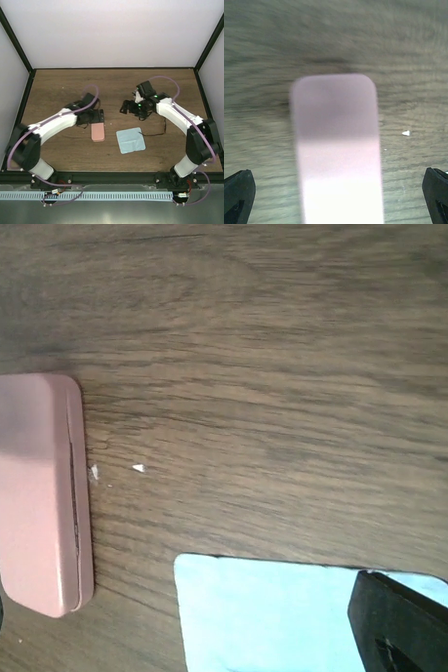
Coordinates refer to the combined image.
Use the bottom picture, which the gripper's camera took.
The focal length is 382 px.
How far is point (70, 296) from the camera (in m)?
0.245
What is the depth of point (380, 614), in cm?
8.1
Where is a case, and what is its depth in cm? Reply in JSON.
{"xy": [34, 497], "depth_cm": 24.7}
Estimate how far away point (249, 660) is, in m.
0.219
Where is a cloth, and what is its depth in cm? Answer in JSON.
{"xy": [298, 624], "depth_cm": 20.0}
